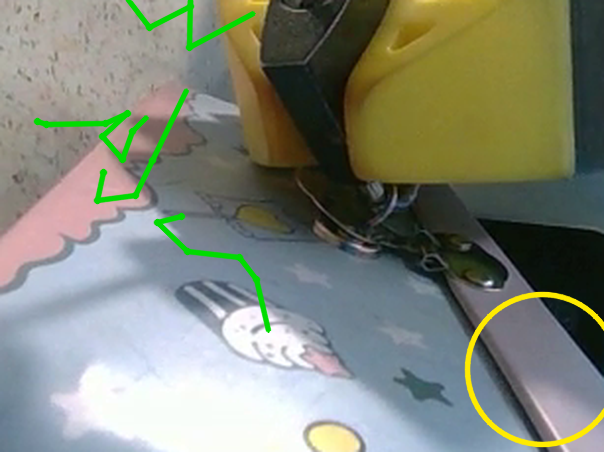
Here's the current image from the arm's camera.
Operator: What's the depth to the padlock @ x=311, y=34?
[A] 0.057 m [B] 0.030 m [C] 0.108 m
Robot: [C] 0.108 m
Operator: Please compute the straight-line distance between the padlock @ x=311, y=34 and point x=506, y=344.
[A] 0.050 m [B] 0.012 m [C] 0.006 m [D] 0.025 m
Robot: [A] 0.050 m
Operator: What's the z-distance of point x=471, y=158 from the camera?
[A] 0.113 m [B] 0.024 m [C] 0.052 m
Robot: [A] 0.113 m
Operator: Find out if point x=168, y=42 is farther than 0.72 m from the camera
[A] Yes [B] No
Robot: [B] No
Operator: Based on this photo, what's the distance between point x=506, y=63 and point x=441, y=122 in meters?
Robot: 0.012 m
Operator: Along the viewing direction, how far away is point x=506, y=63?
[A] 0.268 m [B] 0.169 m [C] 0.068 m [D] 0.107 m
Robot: [D] 0.107 m
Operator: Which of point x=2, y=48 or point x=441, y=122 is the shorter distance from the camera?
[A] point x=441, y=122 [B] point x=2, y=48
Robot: [A] point x=441, y=122
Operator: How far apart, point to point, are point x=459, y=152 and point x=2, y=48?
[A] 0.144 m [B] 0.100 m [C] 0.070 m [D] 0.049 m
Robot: [A] 0.144 m
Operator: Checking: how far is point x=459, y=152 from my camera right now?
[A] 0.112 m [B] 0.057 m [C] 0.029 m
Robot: [A] 0.112 m
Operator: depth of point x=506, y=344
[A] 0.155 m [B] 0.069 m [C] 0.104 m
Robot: [C] 0.104 m
